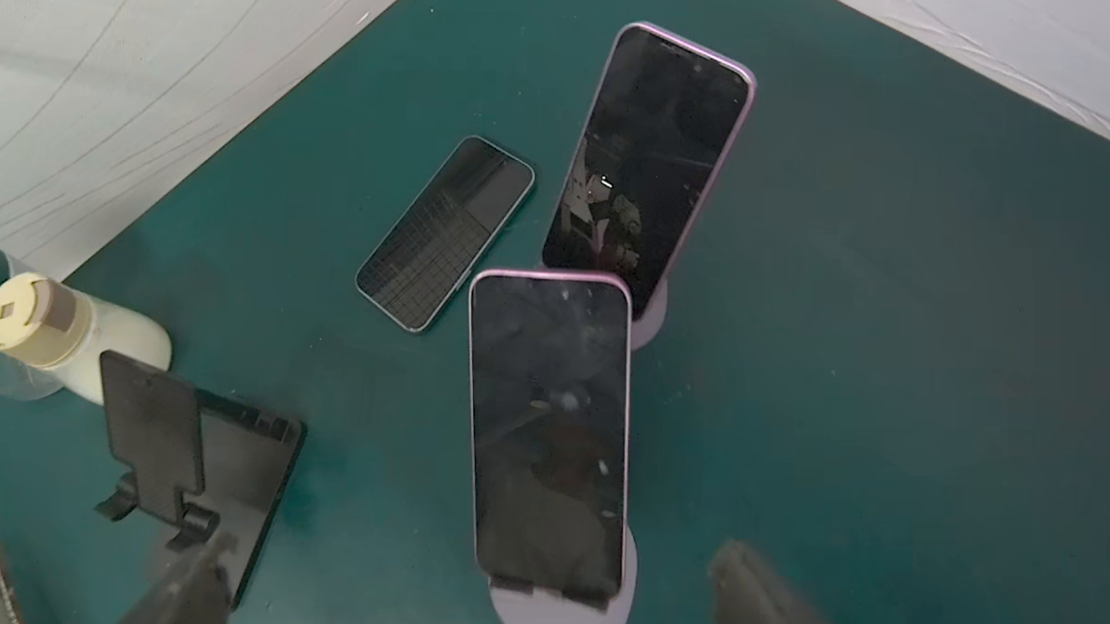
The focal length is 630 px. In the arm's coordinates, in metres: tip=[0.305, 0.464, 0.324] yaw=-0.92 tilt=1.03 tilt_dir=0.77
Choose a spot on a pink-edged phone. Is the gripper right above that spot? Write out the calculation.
Pink-edged phone: at (545, 320)
Spot straight below the gripper: (576, 617)
Gap right in the picture: about 0.005 m (measured in the arm's xy plane; from this camera angle, the point appears left of the landing spot)
Gap up in the picture: about 0.103 m
Picture right, in the arm's axes = (cos(yaw), sin(yaw)) = (cos(-0.92), sin(-0.92)) = (0.606, -0.796)
Picture up, in the arm's axes = (-sin(yaw), cos(yaw)) = (0.796, 0.606)
Move = gap right * picture right + gap up * picture up = 0.005 * (0.606, -0.796) + 0.103 * (0.796, 0.606) = (0.085, 0.058) m
New position = tip + move = (0.305, 0.464) + (0.085, 0.058) = (0.390, 0.522) m
Distance to move = sqrt(0.085^2 + 0.058^2) = 0.103 m
Lined up (within 0.02 m)? 0.103 >= 0.02, so no
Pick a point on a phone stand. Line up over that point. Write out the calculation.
Phone stand: at (551, 622)
Spot straight below the gripper: (576, 617)
Gap right in the picture: about -0.014 m
Gap up in the picture: about -0.002 m
Picture right, in the arm's axes = (cos(yaw), sin(yaw)) = (cos(-0.92), sin(-0.92)) = (0.606, -0.796)
Picture up, in the arm's axes = (-sin(yaw), cos(yaw)) = (0.796, 0.606)
Move = gap right * picture right + gap up * picture up = -0.014 * (0.606, -0.796) + (-0.002) * (0.796, 0.606) = (-0.010, 0.010) m
New position = tip + move = (0.305, 0.464) + (-0.010, 0.010) = (0.295, 0.474) m
Distance to move = sqrt((-0.010)^2 + 0.010^2) = 0.014 m
Lined up before moving (within 0.02 m)? 0.014 < 0.02, so yes
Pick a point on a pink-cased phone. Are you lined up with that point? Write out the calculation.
Pink-cased phone: at (514, 273)
Spot straight below the gripper: (576, 617)
Gap right in the picture: about -0.006 m
Gap up in the picture: about 0.119 m
Picture right, in the arm's axes = (cos(yaw), sin(yaw)) = (cos(-0.92), sin(-0.92)) = (0.606, -0.796)
Picture up, in the arm's axes = (-sin(yaw), cos(yaw)) = (0.796, 0.606)
Move = gap right * picture right + gap up * picture up = -0.006 * (0.606, -0.796) + 0.119 * (0.796, 0.606) = (0.091, 0.077) m
New position = tip + move = (0.305, 0.464) + (0.091, 0.077) = (0.396, 0.541) m
Distance to move = sqrt(0.091^2 + 0.077^2) = 0.119 m
Lined up (within 0.02 m)? 0.119 >= 0.02, so no
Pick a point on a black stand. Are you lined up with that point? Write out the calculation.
Black stand: at (179, 467)
Spot straight below the gripper: (576, 617)
Gap right in the picture: about -0.203 m
Gap up in the picture: about 0.067 m
Picture right, in the arm's axes = (cos(yaw), sin(yaw)) = (cos(-0.92), sin(-0.92)) = (0.606, -0.796)
Picture up, in the arm's axes = (-sin(yaw), cos(yaw)) = (0.796, 0.606)
Move = gap right * picture right + gap up * picture up = -0.203 * (0.606, -0.796) + 0.067 * (0.796, 0.606) = (-0.070, 0.202) m
New position = tip + move = (0.305, 0.464) + (-0.070, 0.202) = (0.235, 0.666) m
Distance to move = sqrt((-0.070)^2 + 0.202^2) = 0.214 m
Lined up (within 0.02 m)? 0.214 >= 0.02, so no
